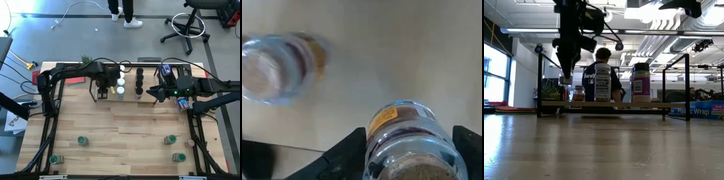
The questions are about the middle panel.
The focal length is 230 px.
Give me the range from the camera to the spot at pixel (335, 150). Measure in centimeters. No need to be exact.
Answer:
roughly 8 cm
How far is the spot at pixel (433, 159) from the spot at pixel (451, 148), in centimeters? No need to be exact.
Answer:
roughly 1 cm
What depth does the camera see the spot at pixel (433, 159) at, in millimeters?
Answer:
roughly 72 mm
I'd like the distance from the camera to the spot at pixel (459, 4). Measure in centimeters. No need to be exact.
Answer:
roughly 19 cm
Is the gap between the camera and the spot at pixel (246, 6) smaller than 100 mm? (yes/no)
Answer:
no
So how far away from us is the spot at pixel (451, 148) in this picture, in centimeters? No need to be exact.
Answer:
roughly 8 cm
